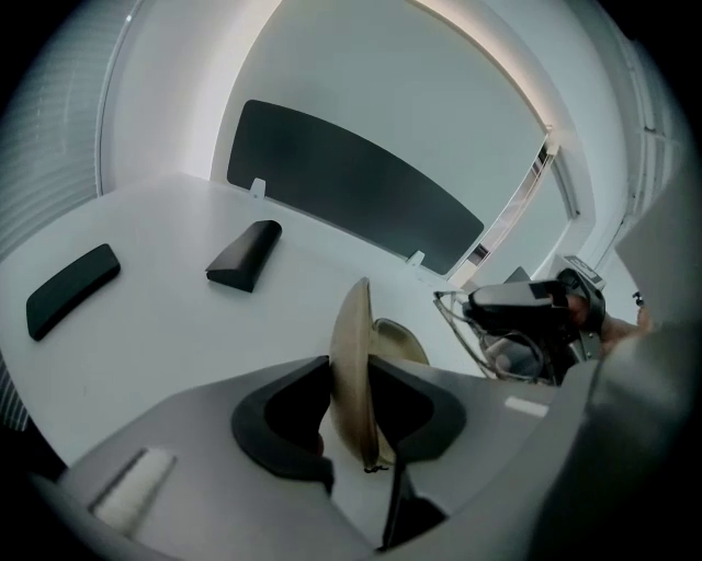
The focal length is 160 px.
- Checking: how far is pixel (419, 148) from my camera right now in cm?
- Approximately 48.3 centimetres.
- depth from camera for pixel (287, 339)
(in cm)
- Approximately 17.5 centimetres.
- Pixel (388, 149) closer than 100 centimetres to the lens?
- Yes.
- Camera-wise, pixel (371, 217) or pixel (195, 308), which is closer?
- Pixel (195, 308).
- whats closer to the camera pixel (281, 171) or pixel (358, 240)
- Pixel (281, 171).
